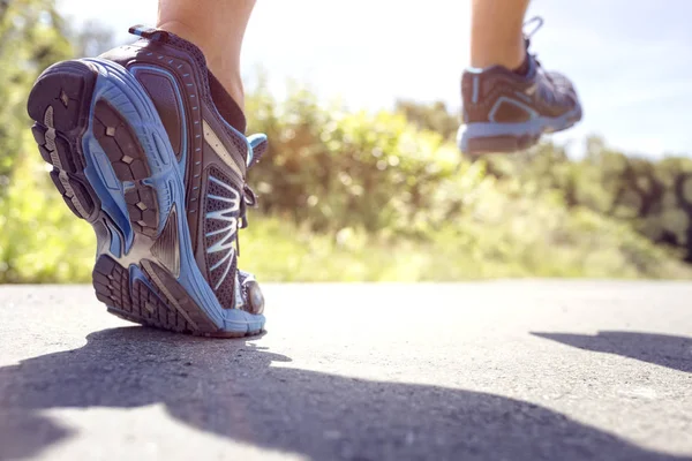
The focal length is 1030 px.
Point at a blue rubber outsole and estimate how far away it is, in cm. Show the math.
Pixel: (127, 197)
Opposite edges: (62, 63), (194, 333)
Apparent size = sqrt((194 - 62)^2 + (333 - 63)^2) = 301 px
Physical size: about 19.3 cm
Distance from the camera = focal length * physical size / apparent size = 1030 * 19.3 / 301 = 66.0 cm
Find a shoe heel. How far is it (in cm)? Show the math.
Pixel: (65, 131)
Opposite edges: (57, 63), (79, 217)
Apparent size = sqrt((79 - 57)^2 + (217 - 63)^2) = 156 px
Physical size: about 9.6 cm
Distance from the camera = focal length * physical size / apparent size = 1030 * 9.6 / 156 = 63.4 cm
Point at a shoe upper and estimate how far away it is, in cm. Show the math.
Pixel: (202, 153)
Opposite edges: (163, 31), (253, 312)
Apparent size = sqrt((253 - 163)^2 + (312 - 31)^2) = 295 px
Physical size: about 20.1 cm
Distance from the camera = focal length * physical size / apparent size = 1030 * 20.1 / 295 = 70.2 cm
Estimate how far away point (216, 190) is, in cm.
71.5
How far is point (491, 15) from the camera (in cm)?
97.7
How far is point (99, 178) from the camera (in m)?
0.661
